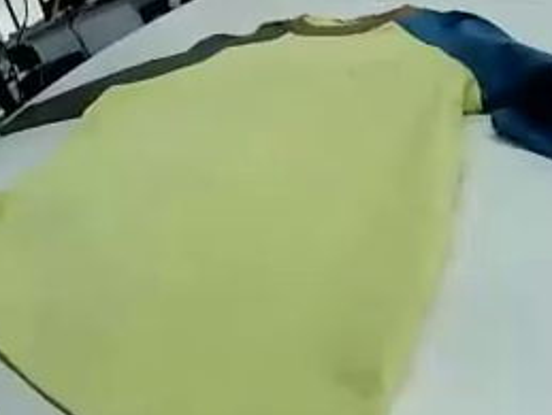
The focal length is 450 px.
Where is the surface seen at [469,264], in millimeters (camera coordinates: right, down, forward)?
(75, 22, 163)

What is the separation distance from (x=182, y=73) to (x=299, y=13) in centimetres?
19.7

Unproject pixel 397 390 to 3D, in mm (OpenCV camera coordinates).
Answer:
(38, 59, 132)

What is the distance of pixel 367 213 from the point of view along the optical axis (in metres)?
0.20

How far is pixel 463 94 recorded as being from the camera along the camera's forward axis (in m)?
0.25

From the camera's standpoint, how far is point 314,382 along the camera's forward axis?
0.14m

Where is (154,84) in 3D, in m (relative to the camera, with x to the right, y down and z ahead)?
(-0.126, -0.128, 0.440)

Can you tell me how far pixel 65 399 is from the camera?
0.552 ft

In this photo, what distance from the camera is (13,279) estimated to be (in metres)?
0.25

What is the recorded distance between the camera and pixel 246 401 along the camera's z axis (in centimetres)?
14.5

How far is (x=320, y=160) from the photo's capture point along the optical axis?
24.7 cm

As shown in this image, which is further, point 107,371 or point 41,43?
point 41,43

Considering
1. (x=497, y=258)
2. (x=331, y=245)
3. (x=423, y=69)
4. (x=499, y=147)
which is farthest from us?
(x=423, y=69)

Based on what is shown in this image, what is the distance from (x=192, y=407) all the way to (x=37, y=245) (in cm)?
18.8

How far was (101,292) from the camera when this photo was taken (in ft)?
0.71

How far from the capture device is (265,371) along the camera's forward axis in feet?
0.50

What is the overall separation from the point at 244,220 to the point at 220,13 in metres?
0.58

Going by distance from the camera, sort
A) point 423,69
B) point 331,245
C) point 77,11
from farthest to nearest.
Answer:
point 77,11 > point 423,69 > point 331,245

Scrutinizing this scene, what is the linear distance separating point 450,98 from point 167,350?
0.688 ft

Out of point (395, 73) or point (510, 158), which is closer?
point (510, 158)

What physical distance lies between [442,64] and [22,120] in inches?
22.26

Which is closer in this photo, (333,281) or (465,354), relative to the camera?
(465,354)

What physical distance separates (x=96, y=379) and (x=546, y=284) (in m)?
0.19
